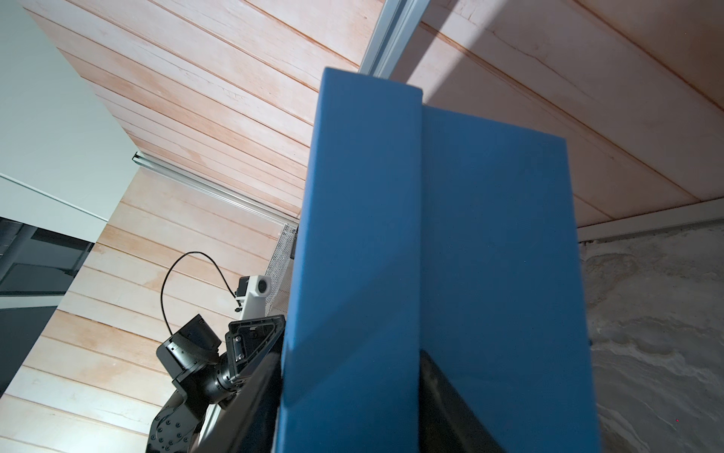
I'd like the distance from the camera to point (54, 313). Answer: 645 mm
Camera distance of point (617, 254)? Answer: 322 mm
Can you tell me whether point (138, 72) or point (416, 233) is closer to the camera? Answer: Point (416, 233)
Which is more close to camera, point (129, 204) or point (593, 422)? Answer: Point (593, 422)
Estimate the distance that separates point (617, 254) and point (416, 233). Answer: 396 mm
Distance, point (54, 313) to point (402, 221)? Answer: 970 mm
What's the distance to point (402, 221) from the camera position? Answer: 90 mm
